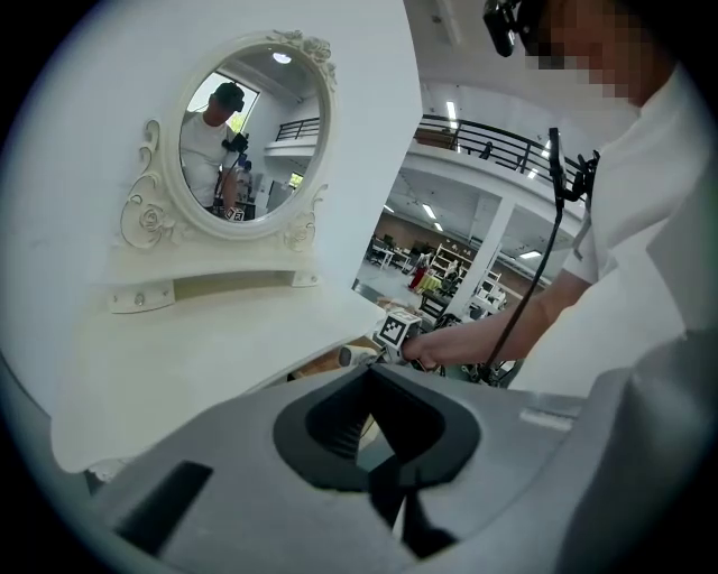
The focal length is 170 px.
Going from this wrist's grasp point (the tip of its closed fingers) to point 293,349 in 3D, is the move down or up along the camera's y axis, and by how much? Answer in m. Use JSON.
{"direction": "down", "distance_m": 0.104}

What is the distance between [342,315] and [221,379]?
43.1 centimetres

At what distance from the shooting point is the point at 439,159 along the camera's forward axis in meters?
2.268

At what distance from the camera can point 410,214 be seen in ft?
15.888

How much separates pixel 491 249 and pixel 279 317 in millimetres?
2779

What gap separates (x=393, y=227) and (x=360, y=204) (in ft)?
15.082

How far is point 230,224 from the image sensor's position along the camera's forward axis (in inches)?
16.88

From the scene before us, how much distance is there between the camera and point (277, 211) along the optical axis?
55.4cm

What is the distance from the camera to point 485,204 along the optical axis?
2633 millimetres

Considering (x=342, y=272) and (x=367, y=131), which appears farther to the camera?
(x=342, y=272)

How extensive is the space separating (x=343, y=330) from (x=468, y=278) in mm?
2440

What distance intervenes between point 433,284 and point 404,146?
12.992ft

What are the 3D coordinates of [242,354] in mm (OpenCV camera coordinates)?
(-254, 148, 303)

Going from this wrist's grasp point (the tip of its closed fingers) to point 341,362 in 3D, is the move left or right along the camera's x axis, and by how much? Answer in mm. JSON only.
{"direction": "left", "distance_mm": 68}

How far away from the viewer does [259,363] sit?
306 mm

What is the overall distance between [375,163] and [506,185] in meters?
2.523

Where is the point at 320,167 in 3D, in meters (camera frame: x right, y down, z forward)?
(-0.159, -0.452, 0.562)

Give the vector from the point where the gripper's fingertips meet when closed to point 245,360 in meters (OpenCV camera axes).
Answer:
(-0.251, 0.103, 0.185)

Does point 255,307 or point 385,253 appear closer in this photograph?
point 255,307

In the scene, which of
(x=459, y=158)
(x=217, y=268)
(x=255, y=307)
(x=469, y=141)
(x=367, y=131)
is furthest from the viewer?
(x=469, y=141)

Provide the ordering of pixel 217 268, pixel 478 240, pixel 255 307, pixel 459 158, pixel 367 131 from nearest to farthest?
pixel 217 268 < pixel 255 307 < pixel 367 131 < pixel 459 158 < pixel 478 240

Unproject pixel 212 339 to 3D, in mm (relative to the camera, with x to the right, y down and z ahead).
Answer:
(-328, 118, 292)

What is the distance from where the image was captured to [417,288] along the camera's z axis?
184.18 inches

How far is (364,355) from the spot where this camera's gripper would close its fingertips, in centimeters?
36.9

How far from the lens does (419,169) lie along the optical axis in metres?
2.471

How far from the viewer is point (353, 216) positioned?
3.007 feet

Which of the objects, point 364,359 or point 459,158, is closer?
point 364,359
